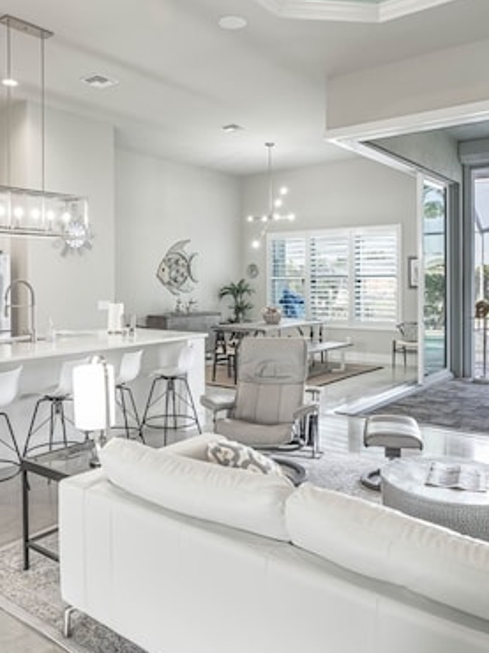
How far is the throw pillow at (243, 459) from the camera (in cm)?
238.7
